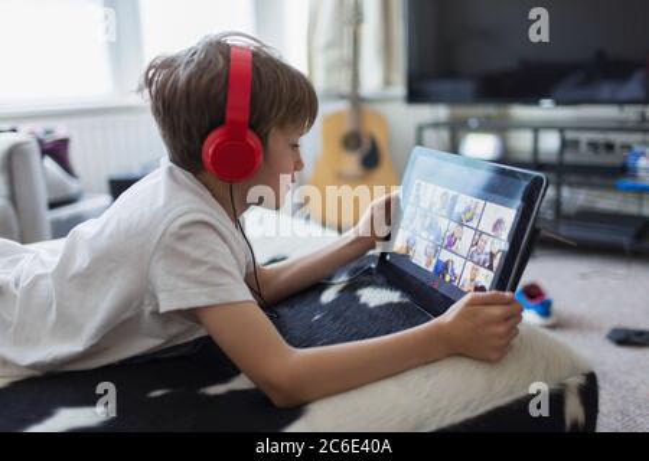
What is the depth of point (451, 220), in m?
0.818
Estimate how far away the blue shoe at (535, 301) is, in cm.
186.1
